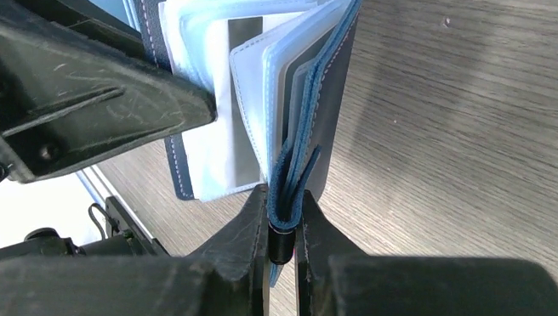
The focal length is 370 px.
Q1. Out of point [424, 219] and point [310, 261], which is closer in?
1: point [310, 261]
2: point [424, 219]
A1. 1

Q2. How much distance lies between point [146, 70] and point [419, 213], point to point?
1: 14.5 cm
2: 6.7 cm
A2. 1

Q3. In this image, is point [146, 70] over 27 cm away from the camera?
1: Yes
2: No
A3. 2

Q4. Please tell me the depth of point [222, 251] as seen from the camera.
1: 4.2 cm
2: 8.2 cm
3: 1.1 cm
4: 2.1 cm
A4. 2

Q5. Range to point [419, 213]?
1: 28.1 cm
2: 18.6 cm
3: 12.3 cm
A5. 2

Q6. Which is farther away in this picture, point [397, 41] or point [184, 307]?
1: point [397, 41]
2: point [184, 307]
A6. 1

